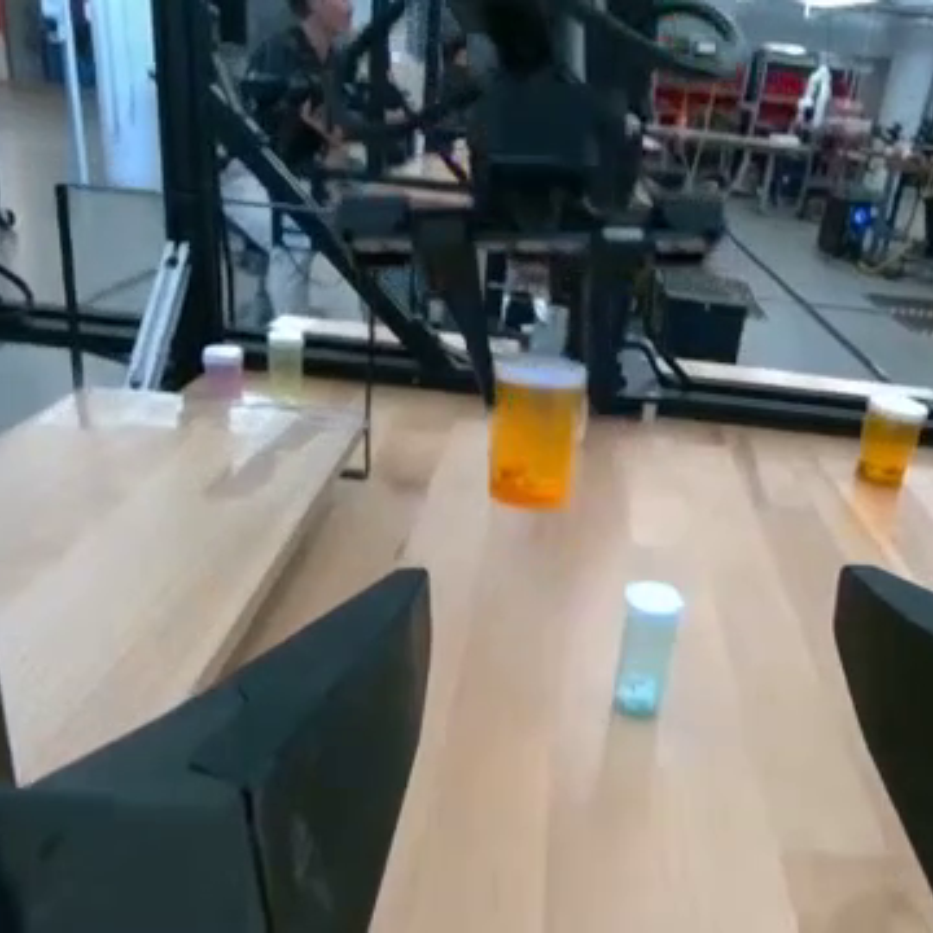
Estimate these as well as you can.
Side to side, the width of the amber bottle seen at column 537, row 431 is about 4.3 cm.
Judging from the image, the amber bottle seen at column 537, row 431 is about 7.1 cm long.
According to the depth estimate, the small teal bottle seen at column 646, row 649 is 38.7 cm from the camera.
